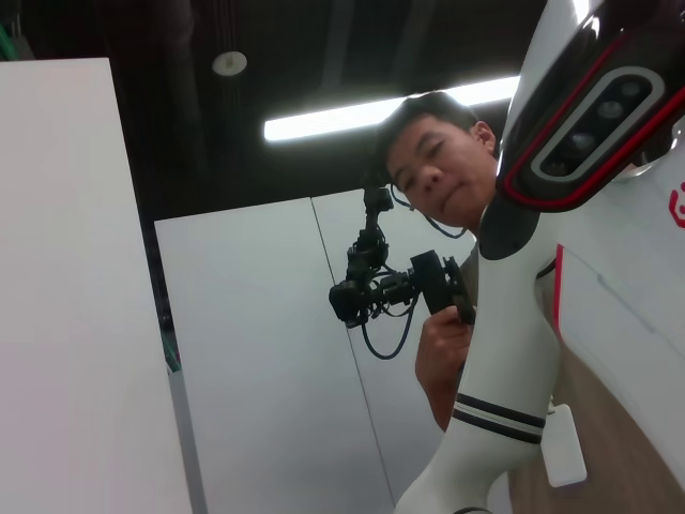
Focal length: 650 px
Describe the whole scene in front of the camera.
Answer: A person with short dark hair leans in and looks down, one hand near a black mechanical device with cables. A white robot with black and red trim fills much of the right side, and plain white panels stand behind and to the left. Above them is a dark ceiling with a bright long light.
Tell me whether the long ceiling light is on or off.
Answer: Switched on.
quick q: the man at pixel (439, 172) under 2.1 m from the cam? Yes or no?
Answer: Yes.
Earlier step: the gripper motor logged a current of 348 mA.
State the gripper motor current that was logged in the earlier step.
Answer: The logged gripper motor current was 348 mA.
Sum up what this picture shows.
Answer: A person holds or handles a black device beside a white robot, seen from below in a room with white panels and a dark ceiling.
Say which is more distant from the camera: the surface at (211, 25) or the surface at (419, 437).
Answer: The surface at (211, 25).
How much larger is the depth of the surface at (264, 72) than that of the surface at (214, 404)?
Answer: 2.68 m.
